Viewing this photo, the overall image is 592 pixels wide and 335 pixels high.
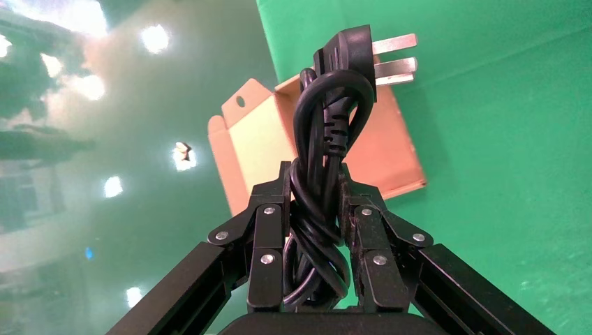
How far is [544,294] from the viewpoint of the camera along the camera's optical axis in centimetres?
41.5

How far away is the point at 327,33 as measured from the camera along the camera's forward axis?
526 mm

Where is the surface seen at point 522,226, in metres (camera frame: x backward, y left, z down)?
(-0.421, -0.316, 0.078)

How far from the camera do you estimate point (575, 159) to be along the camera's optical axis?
15.47 inches

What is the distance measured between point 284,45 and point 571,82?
17.02 inches

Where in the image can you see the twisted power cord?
(327, 118)

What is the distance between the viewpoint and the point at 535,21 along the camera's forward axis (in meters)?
0.403

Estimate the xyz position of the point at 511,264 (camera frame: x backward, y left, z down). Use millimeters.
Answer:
(-429, -306, 133)

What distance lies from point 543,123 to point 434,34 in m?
0.196

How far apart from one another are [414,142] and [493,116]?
11.1 centimetres

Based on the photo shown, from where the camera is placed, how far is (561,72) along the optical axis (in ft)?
1.292

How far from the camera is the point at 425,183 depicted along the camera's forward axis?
45.2cm

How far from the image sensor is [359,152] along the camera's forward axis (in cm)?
49.3

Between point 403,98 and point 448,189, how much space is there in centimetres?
15.6

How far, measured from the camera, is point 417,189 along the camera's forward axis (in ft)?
1.561
